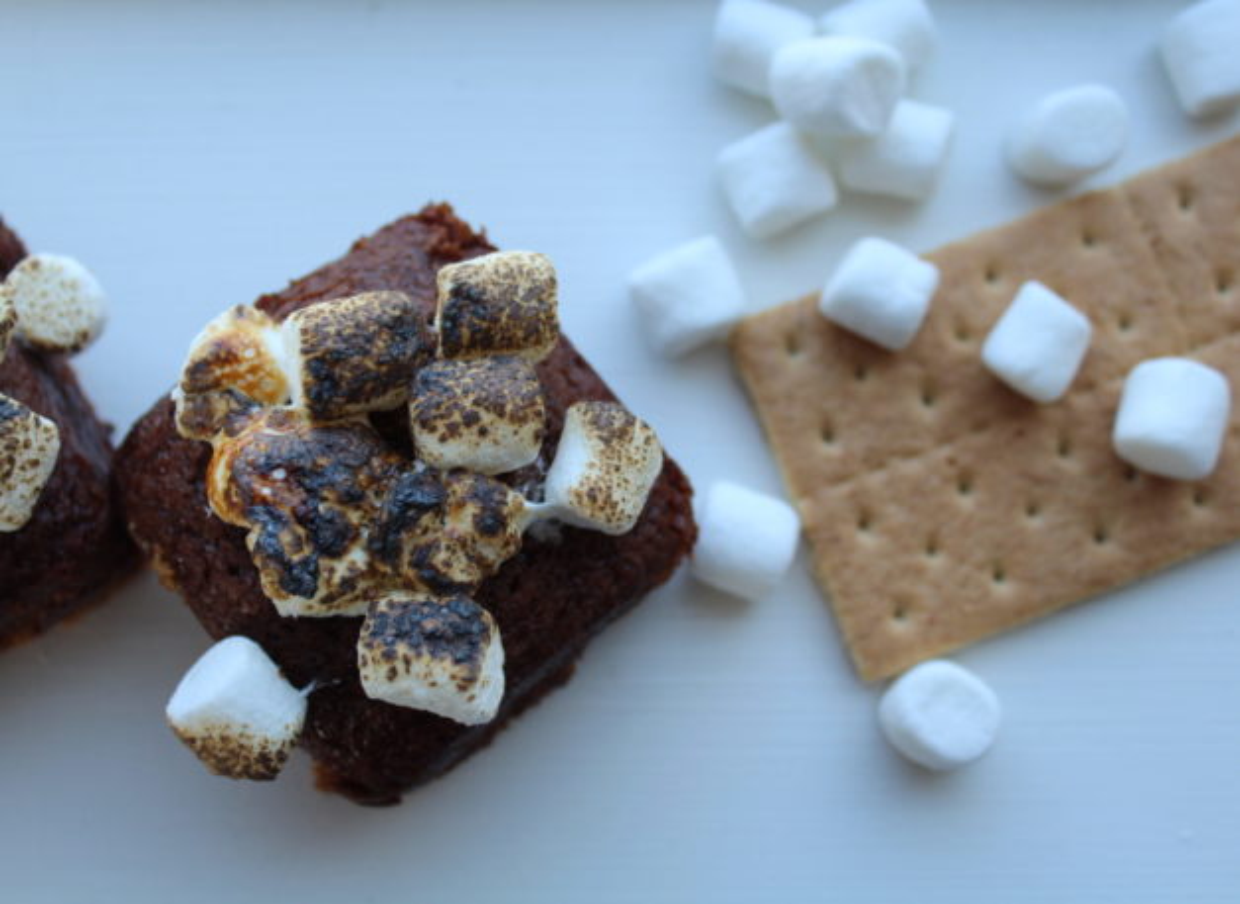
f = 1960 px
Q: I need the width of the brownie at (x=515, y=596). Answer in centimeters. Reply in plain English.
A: The brownie at (x=515, y=596): about 6.8 cm.
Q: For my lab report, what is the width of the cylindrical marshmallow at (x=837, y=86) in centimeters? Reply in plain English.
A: Probably around 1.9 cm.
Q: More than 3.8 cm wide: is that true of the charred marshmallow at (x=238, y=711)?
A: nope
